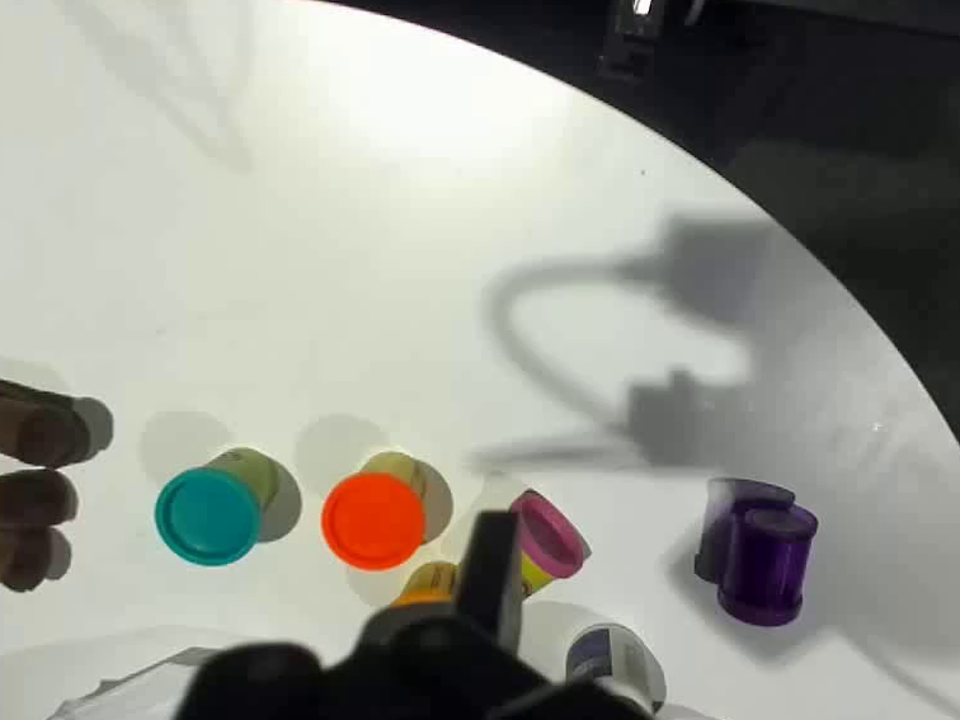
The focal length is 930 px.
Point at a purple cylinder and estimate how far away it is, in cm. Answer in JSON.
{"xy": [760, 591], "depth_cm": 49.0}
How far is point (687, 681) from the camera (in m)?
0.55
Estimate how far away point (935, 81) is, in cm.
117.0
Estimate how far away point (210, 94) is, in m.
0.45
